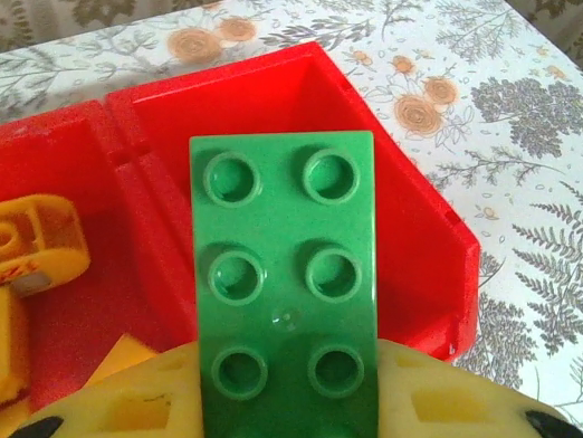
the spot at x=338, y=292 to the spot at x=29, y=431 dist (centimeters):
4.9
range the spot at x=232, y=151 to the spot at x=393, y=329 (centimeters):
20.6
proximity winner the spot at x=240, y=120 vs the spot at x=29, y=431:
spot at x=29, y=431
